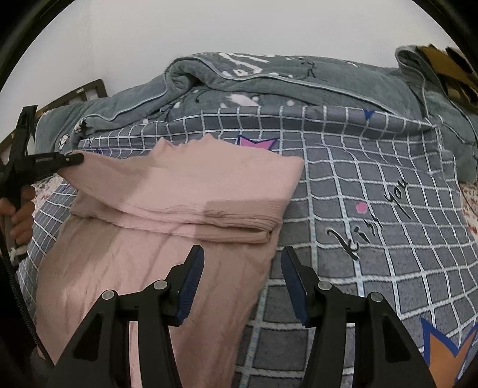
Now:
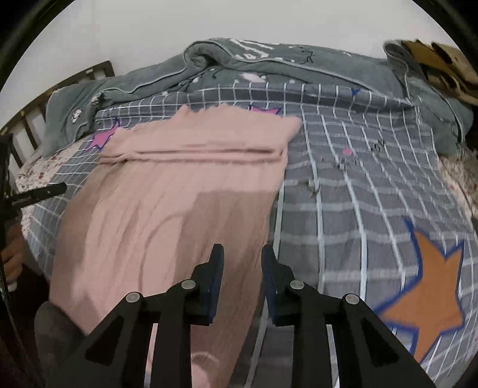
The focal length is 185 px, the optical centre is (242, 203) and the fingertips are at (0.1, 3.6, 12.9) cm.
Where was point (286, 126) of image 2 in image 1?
[282, 171]
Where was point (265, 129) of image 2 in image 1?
[256, 173]
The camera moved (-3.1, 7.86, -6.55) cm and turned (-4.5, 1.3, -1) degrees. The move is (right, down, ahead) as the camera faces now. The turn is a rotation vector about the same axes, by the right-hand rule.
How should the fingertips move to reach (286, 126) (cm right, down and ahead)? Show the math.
Match in image 1: (282, 171)
Lens distortion: too large to triangulate
Estimated depth ≈ 29.8 cm
Right of the camera ≈ 7.6 cm
Down from the camera ≈ -13.5 cm
Offset = (right, down, depth) − fingertips = (7.6, -13.5, 29.8) − (0.1, 3.6, 12.9) = (7.5, -17.1, 16.9) cm
Is that point where the fingertips would close? no
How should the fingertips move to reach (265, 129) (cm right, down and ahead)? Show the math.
Match in image 1: (256, 173)
Lens distortion: too large to triangulate
Estimated depth ≈ 29.2 cm
Right of the camera ≈ 3.8 cm
Down from the camera ≈ -12.5 cm
Offset = (right, down, depth) − fingertips = (3.8, -12.5, 29.2) − (0.1, 3.6, 12.9) = (3.7, -16.1, 16.3) cm
Is that point where the fingertips would close? no
